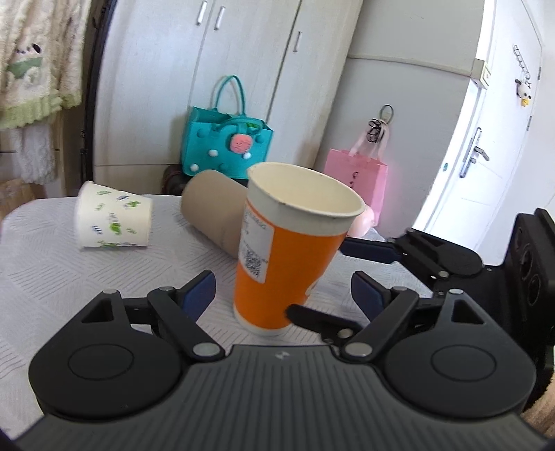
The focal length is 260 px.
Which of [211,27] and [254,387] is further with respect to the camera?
[211,27]

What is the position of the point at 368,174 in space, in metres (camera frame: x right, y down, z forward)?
(0.343, -0.153, 0.969)

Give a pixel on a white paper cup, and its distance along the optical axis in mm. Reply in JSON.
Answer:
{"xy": [113, 217], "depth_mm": 217}

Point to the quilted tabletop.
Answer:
(45, 278)

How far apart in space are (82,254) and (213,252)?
0.156 metres

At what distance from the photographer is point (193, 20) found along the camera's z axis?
2.260 feet

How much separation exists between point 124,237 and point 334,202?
205 mm

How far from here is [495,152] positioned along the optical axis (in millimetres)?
898

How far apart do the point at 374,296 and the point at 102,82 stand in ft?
3.157

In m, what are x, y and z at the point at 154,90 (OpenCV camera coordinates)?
(-0.446, -0.436, 0.763)

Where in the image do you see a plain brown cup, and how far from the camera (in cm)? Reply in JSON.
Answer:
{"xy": [217, 211], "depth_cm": 27.7}

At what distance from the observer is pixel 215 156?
2.729 ft

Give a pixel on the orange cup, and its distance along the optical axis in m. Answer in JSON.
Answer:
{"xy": [288, 249], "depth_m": 0.160}

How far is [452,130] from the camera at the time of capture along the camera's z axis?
0.721m

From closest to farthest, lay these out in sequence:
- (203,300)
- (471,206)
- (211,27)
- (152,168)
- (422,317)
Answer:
(422,317)
(203,300)
(211,27)
(152,168)
(471,206)

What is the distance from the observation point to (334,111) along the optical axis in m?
1.246

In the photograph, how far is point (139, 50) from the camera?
2.139 ft

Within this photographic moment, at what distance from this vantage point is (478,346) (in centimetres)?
4.8

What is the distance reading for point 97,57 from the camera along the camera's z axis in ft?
1.940

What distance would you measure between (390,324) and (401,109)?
105.3 centimetres

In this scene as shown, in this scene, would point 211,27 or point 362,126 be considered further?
point 362,126
